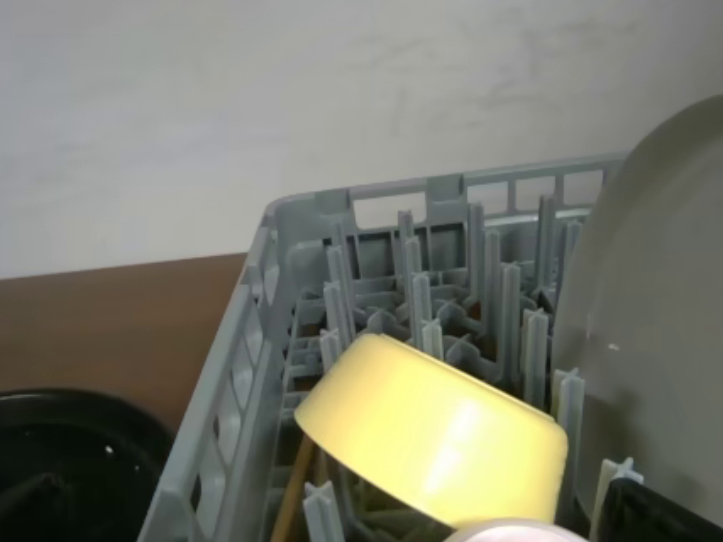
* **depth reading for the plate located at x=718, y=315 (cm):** 22
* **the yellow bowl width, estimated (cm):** 5
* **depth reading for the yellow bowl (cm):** 19
